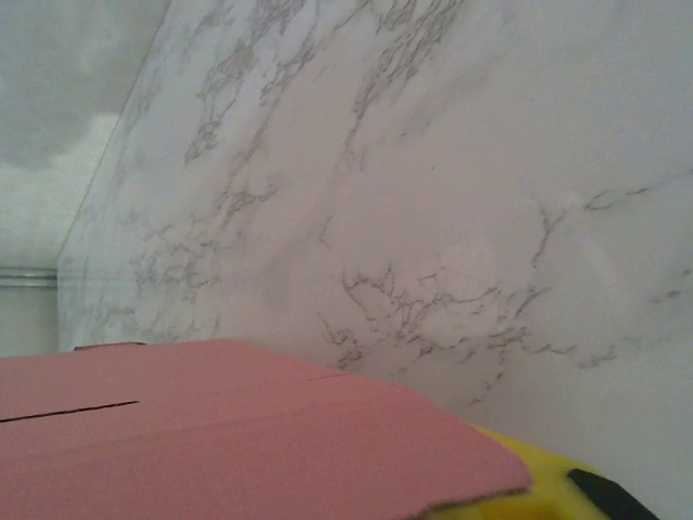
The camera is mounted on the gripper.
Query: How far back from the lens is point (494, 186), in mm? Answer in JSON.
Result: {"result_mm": 144}
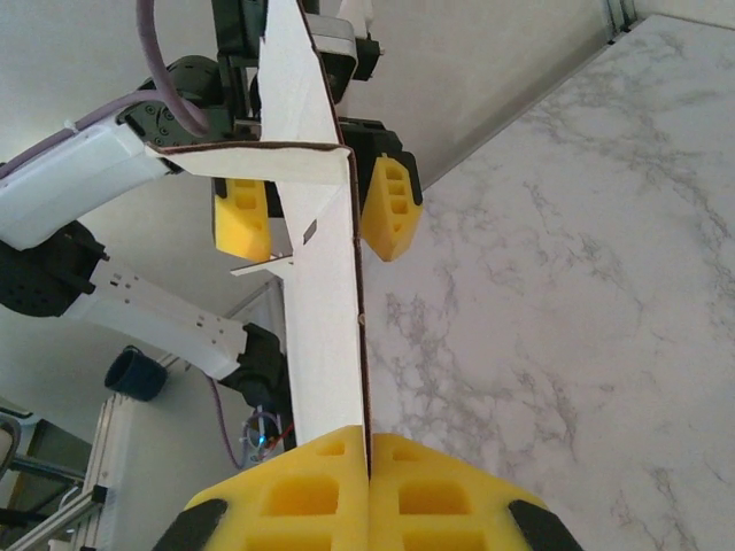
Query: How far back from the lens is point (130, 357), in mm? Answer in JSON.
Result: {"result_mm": 907}
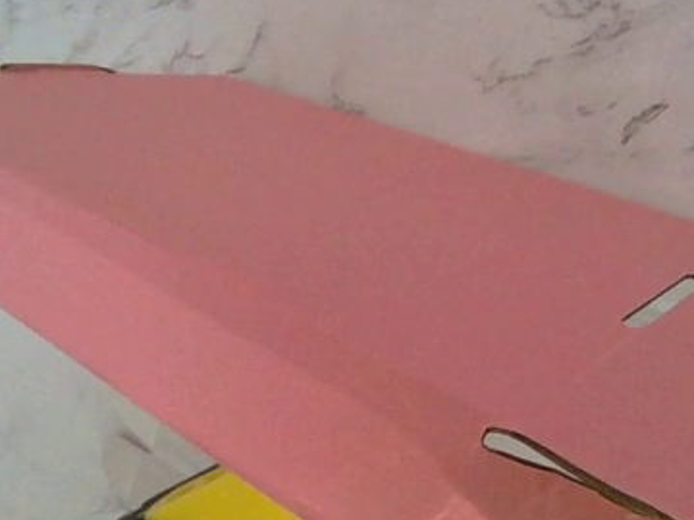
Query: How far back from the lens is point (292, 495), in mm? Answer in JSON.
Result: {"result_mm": 115}
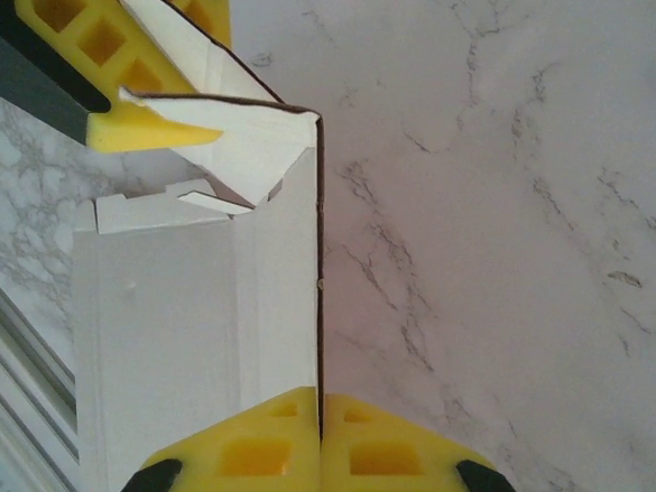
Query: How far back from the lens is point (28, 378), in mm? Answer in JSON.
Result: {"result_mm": 355}
